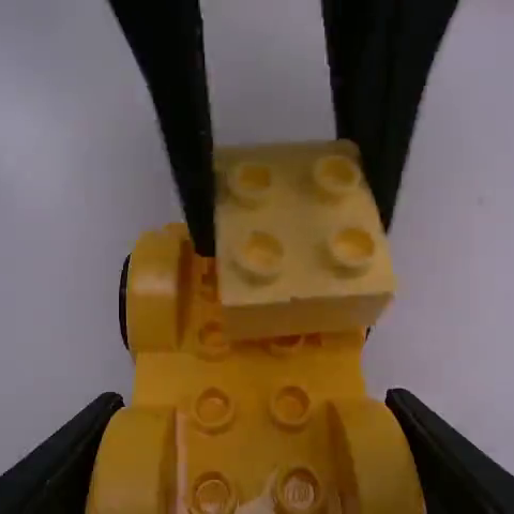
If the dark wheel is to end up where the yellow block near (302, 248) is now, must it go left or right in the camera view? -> right
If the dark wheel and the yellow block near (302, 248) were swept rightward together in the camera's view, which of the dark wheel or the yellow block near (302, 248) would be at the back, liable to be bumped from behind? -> the dark wheel
